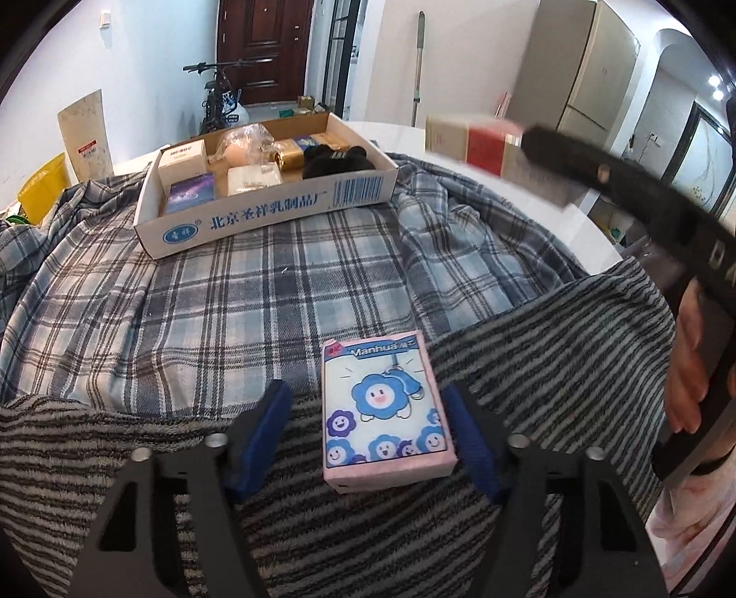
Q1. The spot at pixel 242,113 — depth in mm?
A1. 2150mm

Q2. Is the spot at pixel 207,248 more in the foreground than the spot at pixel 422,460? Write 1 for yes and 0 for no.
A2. 0

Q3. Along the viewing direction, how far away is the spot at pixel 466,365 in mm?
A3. 146mm

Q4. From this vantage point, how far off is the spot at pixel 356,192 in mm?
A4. 238mm

